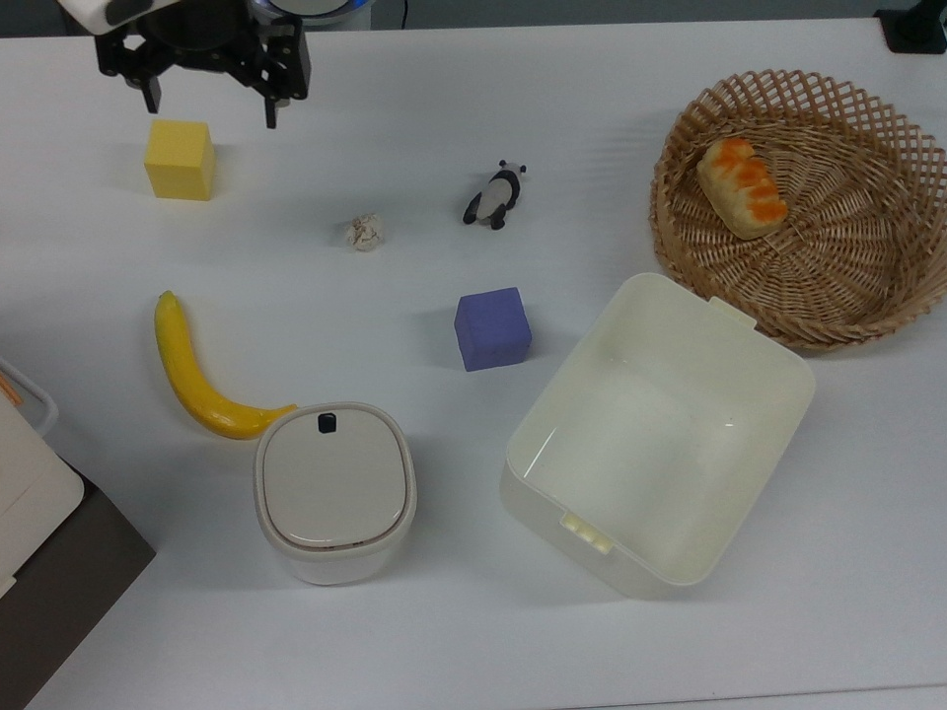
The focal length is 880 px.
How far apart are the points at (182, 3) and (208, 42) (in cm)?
3.9
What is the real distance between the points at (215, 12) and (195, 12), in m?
0.013
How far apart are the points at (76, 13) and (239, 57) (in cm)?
14.6
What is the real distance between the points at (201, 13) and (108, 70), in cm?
12.8
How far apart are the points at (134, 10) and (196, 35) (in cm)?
6.0
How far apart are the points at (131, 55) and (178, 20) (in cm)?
11.5
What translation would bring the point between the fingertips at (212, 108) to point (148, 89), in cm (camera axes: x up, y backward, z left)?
0.6, 3.2, 4.2
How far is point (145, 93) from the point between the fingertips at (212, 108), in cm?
5.4
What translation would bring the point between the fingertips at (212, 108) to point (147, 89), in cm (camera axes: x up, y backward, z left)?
0.5, 3.4, 4.2
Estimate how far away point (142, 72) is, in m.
0.642
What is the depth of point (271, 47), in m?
0.614
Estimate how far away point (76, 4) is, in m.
0.488
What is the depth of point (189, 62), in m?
0.627
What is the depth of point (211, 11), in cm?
54.6
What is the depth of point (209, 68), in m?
0.632
